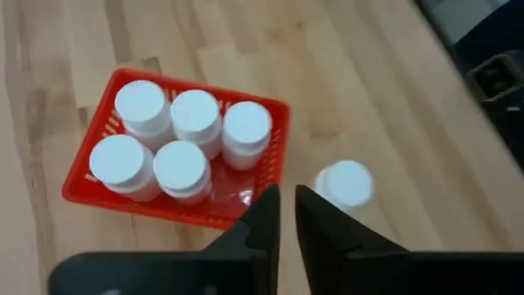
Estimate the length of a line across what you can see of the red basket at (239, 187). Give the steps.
Physical size ≈ 15.0 cm
Edges: (87, 132), (281, 170)
Size in the image = √((281 - 87)² + (170 - 132)²) = 198 px
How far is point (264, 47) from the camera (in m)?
0.32
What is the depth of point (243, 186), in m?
0.26
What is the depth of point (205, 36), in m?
0.31
